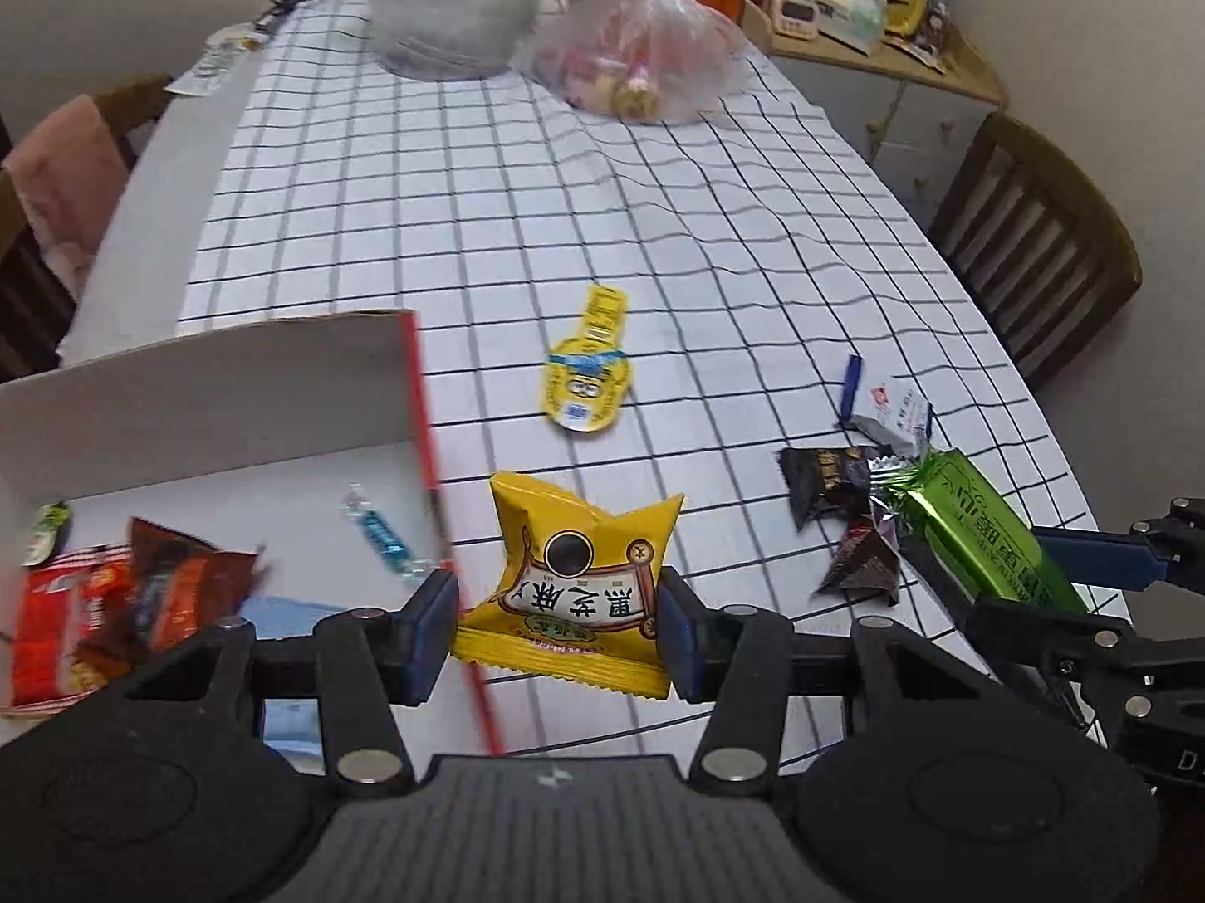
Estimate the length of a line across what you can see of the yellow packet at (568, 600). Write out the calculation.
Actual size ≈ 4.1 cm
Endpoints: (559, 676), (582, 500)
Size in the image = √((582 - 559)² + (676 - 500)²) = 177 px
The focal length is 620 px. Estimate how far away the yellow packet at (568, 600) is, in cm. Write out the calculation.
Depth = focal length × actual size / size in the image = 620 × 4.1 / 177 = 14.4 cm
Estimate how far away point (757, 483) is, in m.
0.358
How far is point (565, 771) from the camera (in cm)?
6.1
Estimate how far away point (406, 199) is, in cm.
47.2
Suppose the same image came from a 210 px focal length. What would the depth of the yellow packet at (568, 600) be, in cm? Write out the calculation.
Depth = focal length × actual size / size in the image = 210 × 4.1 / 177 = 4.9 cm
